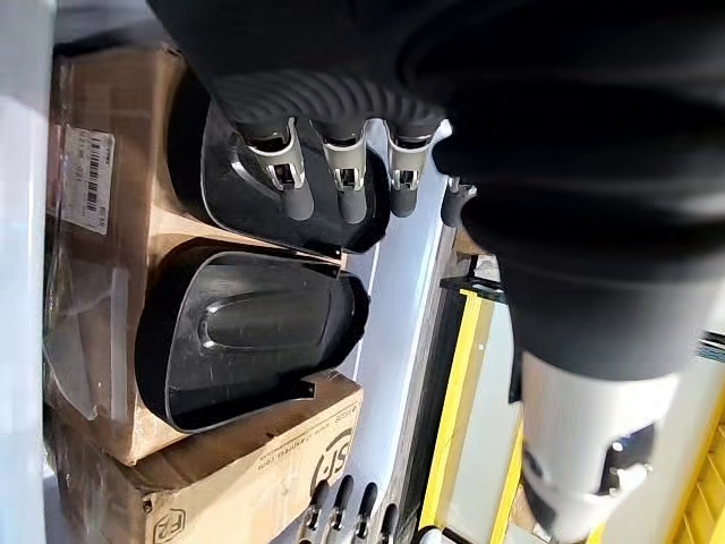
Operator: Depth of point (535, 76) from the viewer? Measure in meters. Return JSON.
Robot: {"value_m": 0.049}
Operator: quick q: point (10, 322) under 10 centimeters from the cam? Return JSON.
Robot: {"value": false}
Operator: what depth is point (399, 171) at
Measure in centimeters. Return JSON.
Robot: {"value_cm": 15.2}
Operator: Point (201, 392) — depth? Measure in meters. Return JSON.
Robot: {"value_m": 0.290}
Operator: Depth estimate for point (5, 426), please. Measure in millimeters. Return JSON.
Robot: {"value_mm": 151}
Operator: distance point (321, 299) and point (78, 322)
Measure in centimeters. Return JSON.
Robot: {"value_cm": 21.1}
